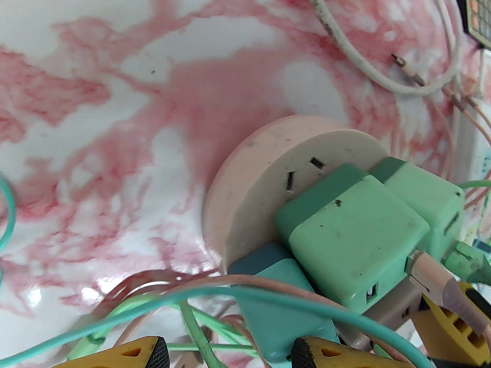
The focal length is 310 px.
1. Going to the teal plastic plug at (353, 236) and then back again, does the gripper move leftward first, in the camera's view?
no
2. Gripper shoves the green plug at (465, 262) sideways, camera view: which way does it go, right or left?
right
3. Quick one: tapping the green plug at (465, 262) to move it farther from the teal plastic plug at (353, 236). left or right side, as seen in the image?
left
